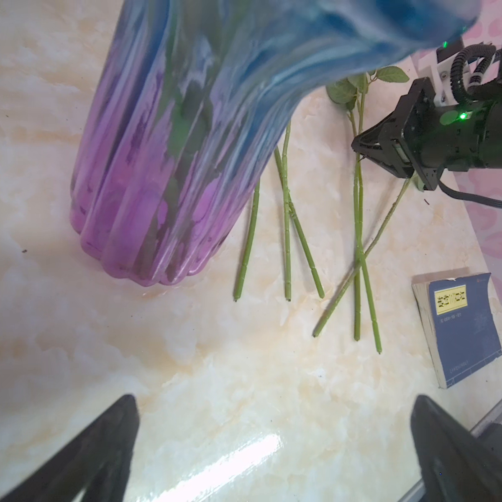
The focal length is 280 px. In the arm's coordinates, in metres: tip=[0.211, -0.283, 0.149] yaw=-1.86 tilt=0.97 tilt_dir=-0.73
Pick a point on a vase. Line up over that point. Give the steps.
Vase: pixel (159, 174)
Going straight down, the gripper lands at: (167, 391)
Error right in the image ≈ -0.042 m
Error up in the image ≈ 0.088 m
Image right, in the arm's axes = (cos(yaw), sin(yaw)) = (cos(-1.86), sin(-1.86)) = (-0.285, -0.958)
Image up, in the arm's axes = (-sin(yaw), cos(yaw)) = (0.958, -0.285)
Move = error right × image right + error up × image up = -0.042 × (-0.285, -0.958) + 0.088 × (0.958, -0.285) = (0.096, 0.015) m
Goal = tip + move = (0.211, -0.283) + (0.096, 0.015) = (0.307, -0.268) m
Distance to move = √(0.096² + 0.015²) = 0.097 m
Already lined up (within 0.02 m)? 0.097 ≥ 0.02, so no
